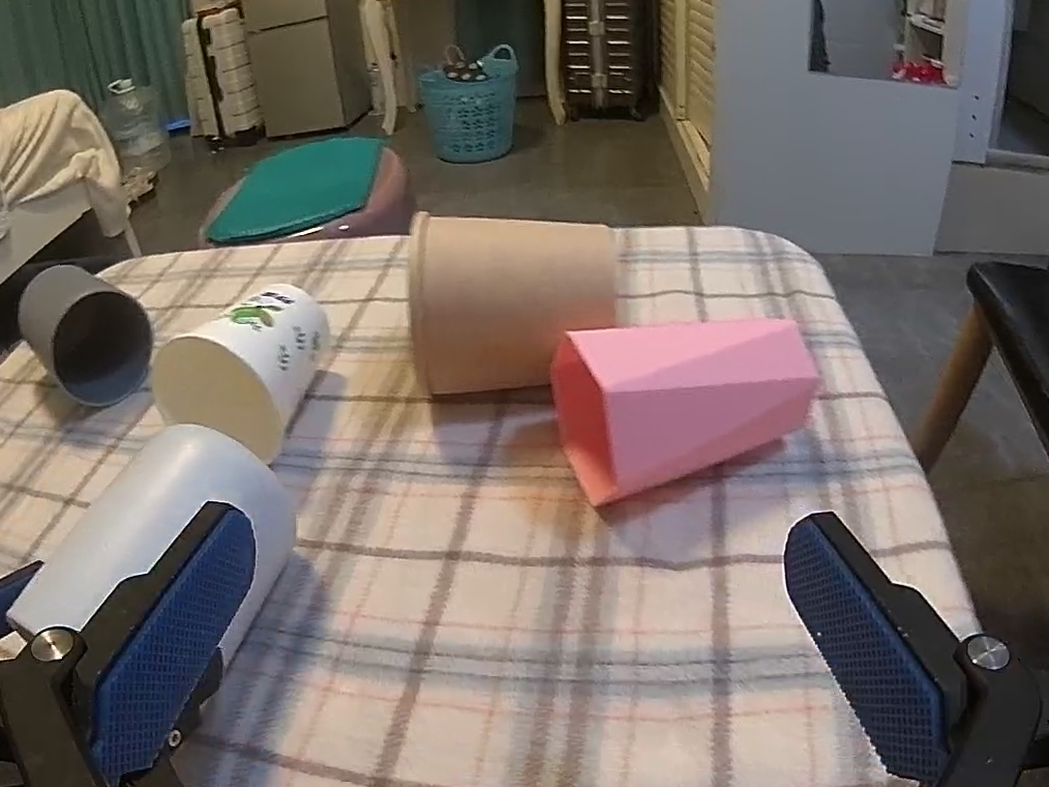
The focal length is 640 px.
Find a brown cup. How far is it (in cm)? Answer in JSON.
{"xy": [498, 291], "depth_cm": 26.3}
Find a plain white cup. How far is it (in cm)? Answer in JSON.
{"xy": [239, 375], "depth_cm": 24.7}
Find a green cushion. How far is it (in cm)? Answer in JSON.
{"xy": [313, 183], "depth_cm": 71.6}
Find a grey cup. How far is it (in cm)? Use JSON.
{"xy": [89, 333], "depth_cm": 35.8}
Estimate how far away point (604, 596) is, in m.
0.208
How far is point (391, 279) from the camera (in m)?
0.413
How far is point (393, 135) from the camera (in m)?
2.492
